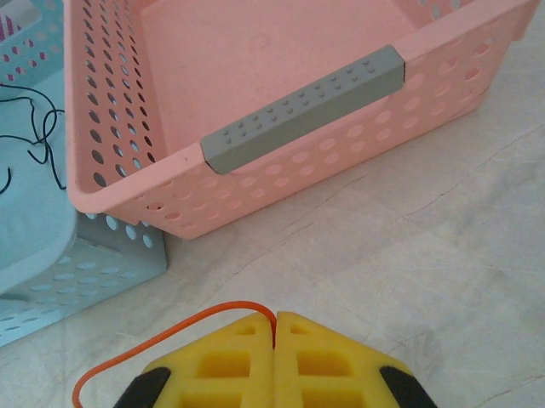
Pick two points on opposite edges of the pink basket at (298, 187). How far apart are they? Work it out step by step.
Physical size ~ 20.3 cm
Edges: (66, 119), (454, 119)
Apparent size = 454 - 66 = 388 px
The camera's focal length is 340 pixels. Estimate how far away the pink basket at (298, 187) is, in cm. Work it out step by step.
Distance = focal length * physical size / apparent size = 340 * 20.3 / 388 = 17.8 cm
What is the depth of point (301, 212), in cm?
19.8
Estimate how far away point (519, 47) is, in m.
0.19
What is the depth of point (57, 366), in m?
0.21
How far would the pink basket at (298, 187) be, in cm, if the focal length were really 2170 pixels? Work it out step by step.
Distance = focal length * physical size / apparent size = 2170 * 20.3 / 388 = 113.5 cm
